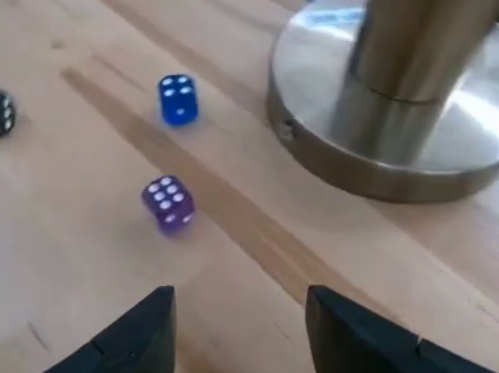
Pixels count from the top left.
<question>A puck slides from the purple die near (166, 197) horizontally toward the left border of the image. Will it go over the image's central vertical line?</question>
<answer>no</answer>
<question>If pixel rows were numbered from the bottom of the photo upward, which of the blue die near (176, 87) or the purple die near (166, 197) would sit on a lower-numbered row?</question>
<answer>the purple die</answer>
